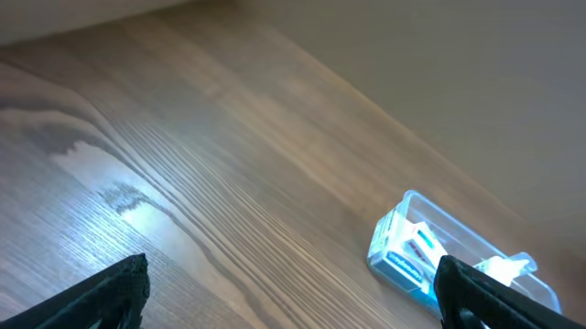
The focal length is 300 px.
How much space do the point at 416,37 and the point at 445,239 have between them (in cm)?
44.6

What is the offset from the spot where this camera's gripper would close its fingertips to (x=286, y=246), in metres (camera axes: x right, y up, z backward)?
(-0.012, -0.092, -0.368)

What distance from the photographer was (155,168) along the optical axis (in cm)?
44.9

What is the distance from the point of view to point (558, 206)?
2.386 ft

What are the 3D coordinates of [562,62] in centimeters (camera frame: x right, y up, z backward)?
(51.4, 19.7, -56.4)

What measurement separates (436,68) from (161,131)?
0.609m

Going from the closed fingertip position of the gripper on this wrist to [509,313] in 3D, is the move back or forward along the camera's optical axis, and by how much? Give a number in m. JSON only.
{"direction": "back", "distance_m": 0.032}

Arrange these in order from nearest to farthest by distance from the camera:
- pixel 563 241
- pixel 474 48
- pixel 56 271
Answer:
pixel 56 271 → pixel 474 48 → pixel 563 241

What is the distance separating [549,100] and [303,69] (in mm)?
547

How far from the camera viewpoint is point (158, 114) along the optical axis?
510 mm

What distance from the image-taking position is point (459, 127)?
0.739m

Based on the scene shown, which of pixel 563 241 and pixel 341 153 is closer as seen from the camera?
pixel 341 153

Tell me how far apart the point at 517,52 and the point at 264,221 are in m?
0.601

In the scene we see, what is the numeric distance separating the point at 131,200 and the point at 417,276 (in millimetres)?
444

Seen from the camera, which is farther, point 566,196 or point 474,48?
point 566,196

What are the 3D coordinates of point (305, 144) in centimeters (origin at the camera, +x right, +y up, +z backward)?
(2.3, 4.3, -61.7)

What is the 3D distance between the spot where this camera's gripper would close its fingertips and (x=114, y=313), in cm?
5.1

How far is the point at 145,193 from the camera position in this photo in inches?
16.56

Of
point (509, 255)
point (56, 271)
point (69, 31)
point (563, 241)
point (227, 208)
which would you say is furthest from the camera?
point (563, 241)

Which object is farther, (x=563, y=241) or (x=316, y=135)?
(x=563, y=241)

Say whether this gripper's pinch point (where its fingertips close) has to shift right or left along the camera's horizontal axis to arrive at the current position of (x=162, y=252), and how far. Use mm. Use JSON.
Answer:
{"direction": "left", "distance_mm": 171}

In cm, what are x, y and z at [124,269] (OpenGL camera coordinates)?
(-4.8, -2.9, -8.3)

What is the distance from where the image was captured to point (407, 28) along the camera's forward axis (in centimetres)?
67.0

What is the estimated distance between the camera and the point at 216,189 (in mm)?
471

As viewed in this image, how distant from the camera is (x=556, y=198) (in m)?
0.719

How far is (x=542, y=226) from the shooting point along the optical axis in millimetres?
778

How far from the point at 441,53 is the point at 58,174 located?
74.7 centimetres
